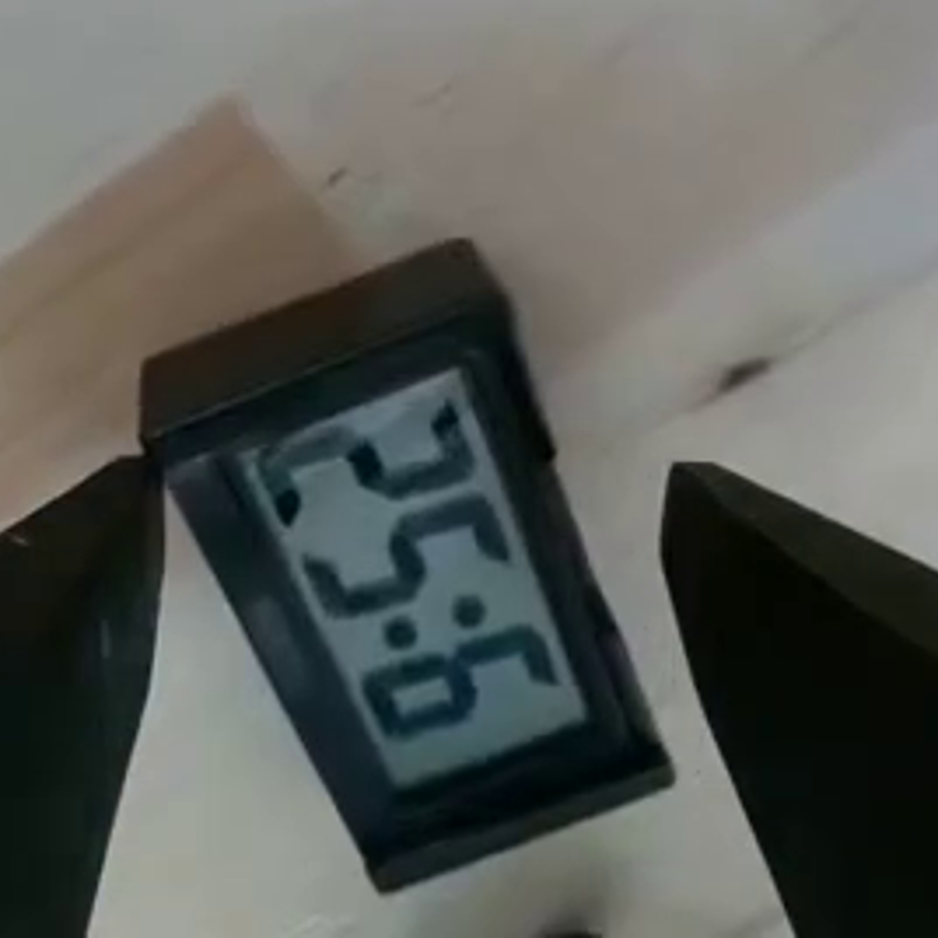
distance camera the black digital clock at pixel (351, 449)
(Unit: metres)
0.100
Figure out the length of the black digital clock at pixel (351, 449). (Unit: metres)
0.061
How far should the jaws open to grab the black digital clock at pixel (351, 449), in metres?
0.031
